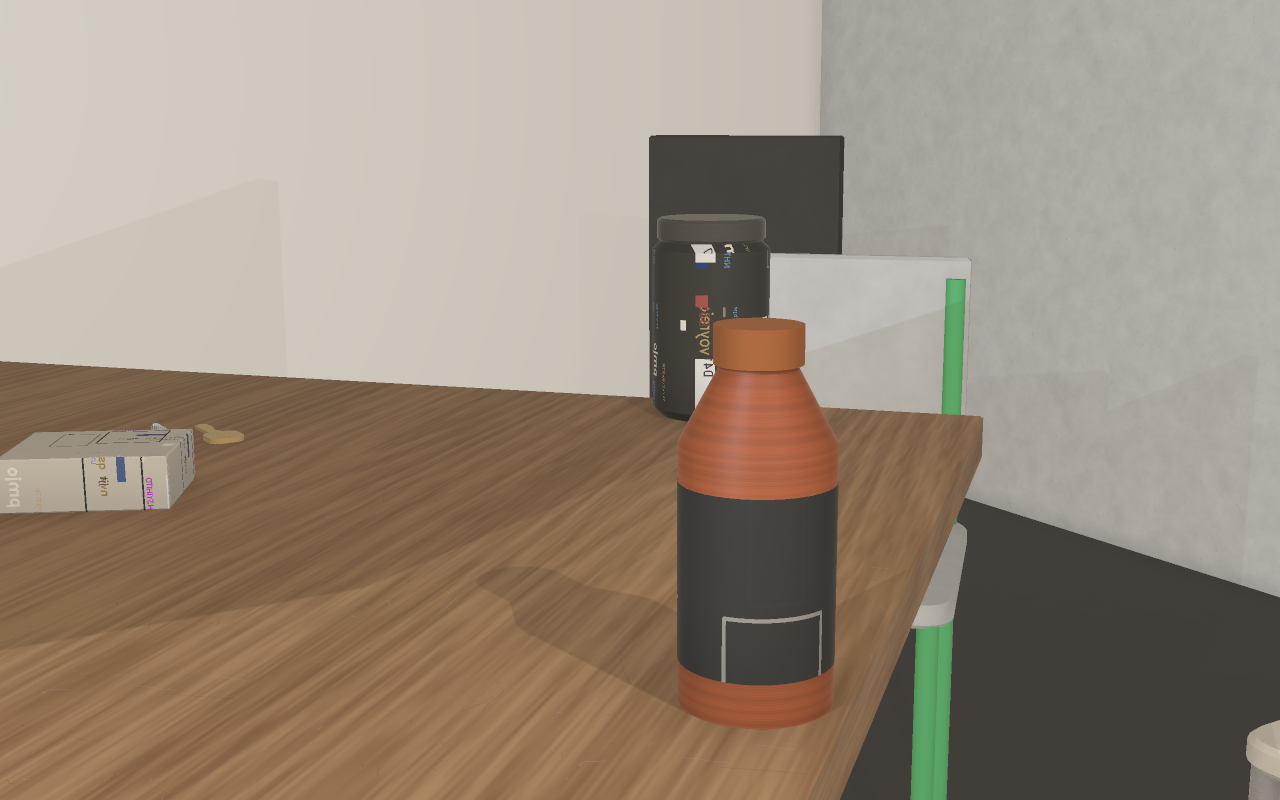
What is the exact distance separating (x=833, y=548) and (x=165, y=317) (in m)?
3.410

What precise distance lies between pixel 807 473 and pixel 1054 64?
3488 millimetres

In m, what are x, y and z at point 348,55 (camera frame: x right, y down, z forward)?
(-0.739, -0.874, 3.783)

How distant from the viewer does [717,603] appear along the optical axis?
0.479 meters

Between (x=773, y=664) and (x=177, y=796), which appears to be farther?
(x=773, y=664)

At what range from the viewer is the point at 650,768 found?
0.455 meters

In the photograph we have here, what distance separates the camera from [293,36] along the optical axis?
12.157ft

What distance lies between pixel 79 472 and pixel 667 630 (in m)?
0.341

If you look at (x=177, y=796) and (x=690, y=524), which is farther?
(x=690, y=524)

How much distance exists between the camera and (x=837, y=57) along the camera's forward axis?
4.446 metres

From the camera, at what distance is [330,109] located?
378.2 cm

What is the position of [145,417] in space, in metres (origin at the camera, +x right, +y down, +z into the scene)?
(-0.326, 0.012, 0.985)

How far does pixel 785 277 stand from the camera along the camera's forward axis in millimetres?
2195

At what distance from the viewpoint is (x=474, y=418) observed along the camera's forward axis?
97.8cm

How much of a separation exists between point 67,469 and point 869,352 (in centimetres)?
157.0

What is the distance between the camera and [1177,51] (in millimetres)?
3385

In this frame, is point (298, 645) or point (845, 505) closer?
point (298, 645)
